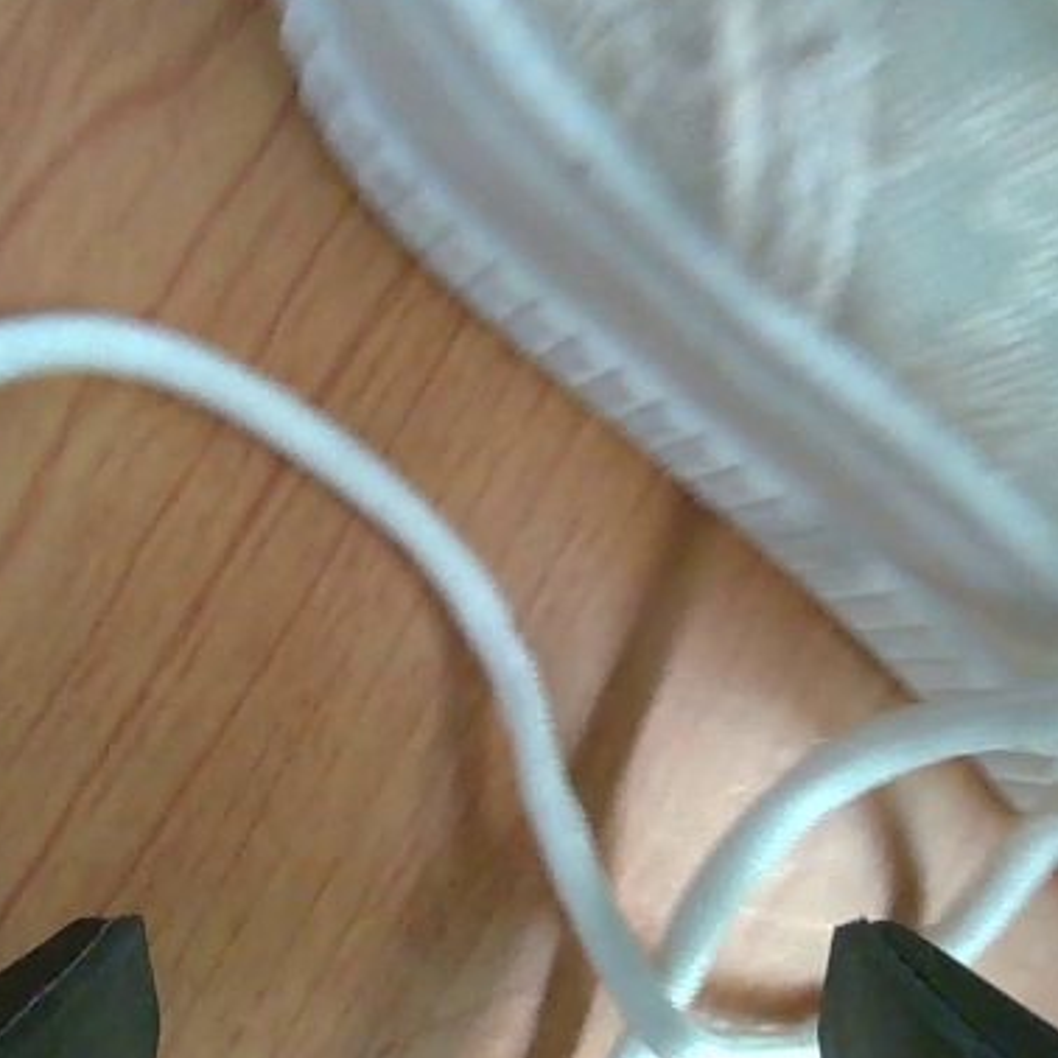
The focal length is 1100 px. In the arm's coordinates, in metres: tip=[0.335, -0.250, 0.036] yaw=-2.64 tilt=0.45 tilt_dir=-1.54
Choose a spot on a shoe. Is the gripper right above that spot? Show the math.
Shoe: at (961, 239)
Spot straight below the gripper: (443, 903)
Error right in the image ≈ 0.023 m
Error up in the image ≈ 0.056 m
Image right, in the arm's axes = (cos(yaw), sin(yaw)) = (cos(-2.64), sin(-2.64)) = (-0.877, -0.481)
Image up, in the arm's axes = (-sin(yaw), cos(yaw)) = (0.481, -0.877)
Move = error right × image right + error up × image up = 0.023 × (-0.877, -0.481) + 0.056 × (0.481, -0.877) = (0.007, -0.060) m
Target = tip + move = (0.335, -0.250) + (0.007, -0.060) = (0.342, -0.310) m
Length of the move = √(0.007² + (-0.060)²) = 0.060 m
Lined up (within 0.02 m)? 0.060 ≥ 0.02, so no
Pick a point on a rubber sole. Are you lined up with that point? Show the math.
Rubber sole: at (410, 54)
Spot straight below the gripper: (443, 903)
Error right in the image ≈ -0.007 m
Error up in the image ≈ 0.077 m
Image right, in the arm's axes = (cos(yaw), sin(yaw)) = (cos(-2.64), sin(-2.64)) = (-0.877, -0.481)
Image up, in the arm's axes = (-sin(yaw), cos(yaw)) = (0.481, -0.877)
Move = error right × image right + error up × image up = -0.007 × (-0.877, -0.481) + 0.077 × (0.481, -0.877) = (0.043, -0.064) m
Target = tip + move = (0.335, -0.250) + (0.043, -0.064) = (0.378, -0.314) m
Length of the move = √(0.043² + (-0.064)²) = 0.077 m
Lined up (within 0.02 m)? 0.077 ≥ 0.02, so no
